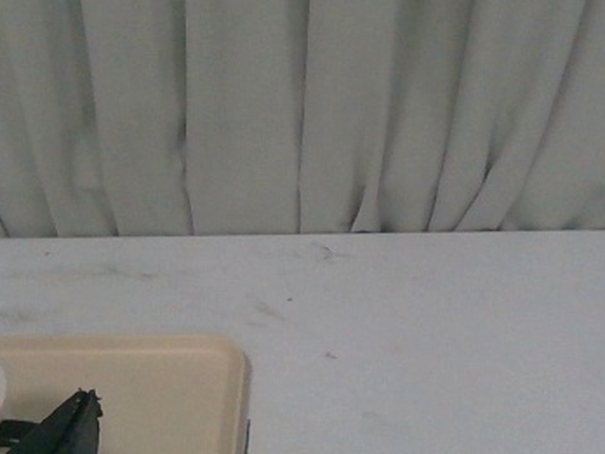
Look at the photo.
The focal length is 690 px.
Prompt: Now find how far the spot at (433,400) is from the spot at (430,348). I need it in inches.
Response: About 2.1 inches.

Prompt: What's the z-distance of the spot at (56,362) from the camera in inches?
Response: About 19.5 inches.

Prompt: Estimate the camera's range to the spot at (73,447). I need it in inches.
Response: About 3.5 inches.

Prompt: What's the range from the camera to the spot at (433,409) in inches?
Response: About 18.0 inches.

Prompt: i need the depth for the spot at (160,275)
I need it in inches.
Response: About 23.4 inches.

